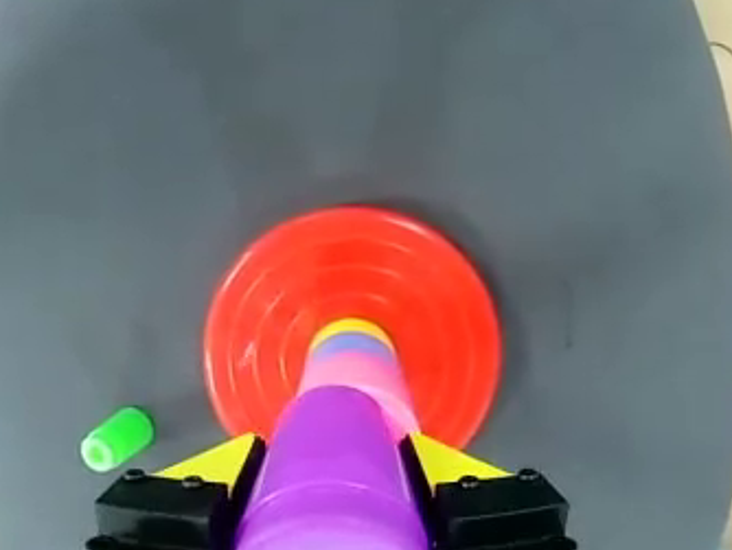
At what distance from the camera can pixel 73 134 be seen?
0.877 feet

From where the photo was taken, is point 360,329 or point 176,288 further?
point 176,288

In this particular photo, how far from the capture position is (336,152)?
27.0cm

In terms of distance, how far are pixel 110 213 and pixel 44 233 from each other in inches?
2.32

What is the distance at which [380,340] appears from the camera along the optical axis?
228mm

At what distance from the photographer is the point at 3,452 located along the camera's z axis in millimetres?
267

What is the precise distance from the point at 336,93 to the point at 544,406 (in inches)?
9.27

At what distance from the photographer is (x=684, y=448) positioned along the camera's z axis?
0.273 metres

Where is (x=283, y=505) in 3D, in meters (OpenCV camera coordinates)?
(-0.014, 0.041, 0.074)

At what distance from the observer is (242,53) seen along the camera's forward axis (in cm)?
26.9

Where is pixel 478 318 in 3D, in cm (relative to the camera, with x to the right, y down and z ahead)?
(6.2, 2.4, 25.0)

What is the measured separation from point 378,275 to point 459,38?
0.539ft

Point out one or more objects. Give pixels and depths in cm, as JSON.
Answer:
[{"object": "purple cylinder", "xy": [334, 529], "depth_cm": 6.9}]

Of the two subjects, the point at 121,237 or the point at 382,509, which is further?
the point at 121,237

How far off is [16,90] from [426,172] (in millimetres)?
320

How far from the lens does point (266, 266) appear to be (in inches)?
9.78

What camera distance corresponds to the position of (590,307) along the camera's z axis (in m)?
0.272

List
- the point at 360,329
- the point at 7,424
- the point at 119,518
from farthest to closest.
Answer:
1. the point at 7,424
2. the point at 360,329
3. the point at 119,518
